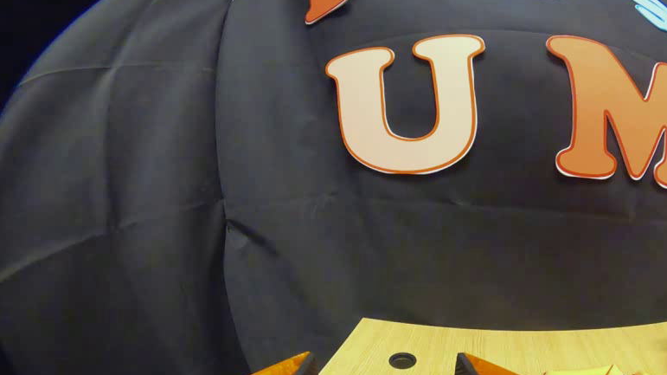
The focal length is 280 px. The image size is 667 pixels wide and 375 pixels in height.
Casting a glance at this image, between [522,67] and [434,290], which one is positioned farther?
[434,290]

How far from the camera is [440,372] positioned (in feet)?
1.231

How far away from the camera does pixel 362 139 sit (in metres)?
0.571

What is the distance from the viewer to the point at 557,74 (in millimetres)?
342

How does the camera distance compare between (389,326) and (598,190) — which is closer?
(598,190)

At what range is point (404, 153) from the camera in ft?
1.730

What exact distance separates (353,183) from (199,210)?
359 mm

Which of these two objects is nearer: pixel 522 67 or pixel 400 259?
pixel 522 67

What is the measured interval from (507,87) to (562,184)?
0.221 m

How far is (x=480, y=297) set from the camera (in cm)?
48.5

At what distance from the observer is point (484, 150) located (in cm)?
44.2

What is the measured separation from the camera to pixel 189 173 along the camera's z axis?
579 mm

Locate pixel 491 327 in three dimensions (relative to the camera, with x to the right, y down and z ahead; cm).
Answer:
(35.6, 35.5, 47.7)

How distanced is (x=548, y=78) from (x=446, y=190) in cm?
32.8

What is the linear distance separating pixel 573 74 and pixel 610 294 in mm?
522

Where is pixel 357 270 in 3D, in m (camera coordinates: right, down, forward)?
(0.053, 0.216, 0.609)

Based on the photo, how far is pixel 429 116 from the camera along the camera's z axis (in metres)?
0.492

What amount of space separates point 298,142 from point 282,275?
36.0cm

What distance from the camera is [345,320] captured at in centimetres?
62.6

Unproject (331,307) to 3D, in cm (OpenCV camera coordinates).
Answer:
(-1.3, 33.2, 62.8)

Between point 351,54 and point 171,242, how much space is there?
23.13 inches
